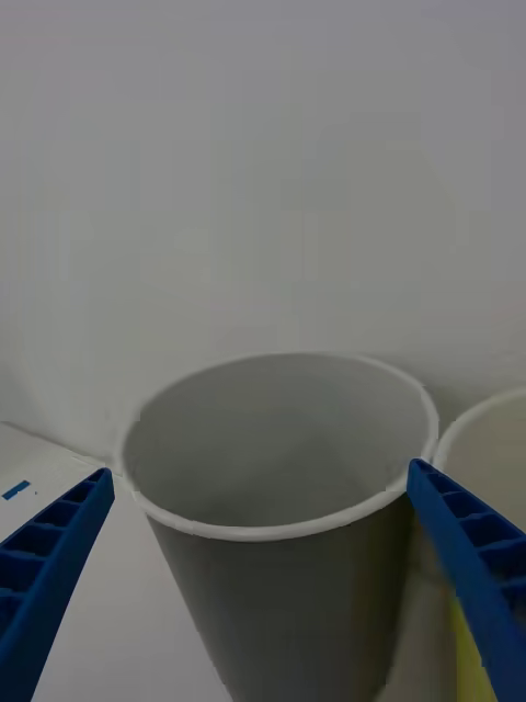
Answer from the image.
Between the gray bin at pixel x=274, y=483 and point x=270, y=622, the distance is 0.158 meters.
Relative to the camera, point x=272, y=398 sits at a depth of 0.381 meters.
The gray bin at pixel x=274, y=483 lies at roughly 0.395 meters from the camera.
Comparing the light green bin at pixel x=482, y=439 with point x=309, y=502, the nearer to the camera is the light green bin at pixel x=482, y=439.
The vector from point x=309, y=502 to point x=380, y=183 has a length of 0.276 meters.
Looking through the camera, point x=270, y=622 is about 0.240 meters away.
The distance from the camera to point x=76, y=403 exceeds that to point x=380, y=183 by 0.318 meters.
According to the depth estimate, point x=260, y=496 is 0.394 meters from the camera.
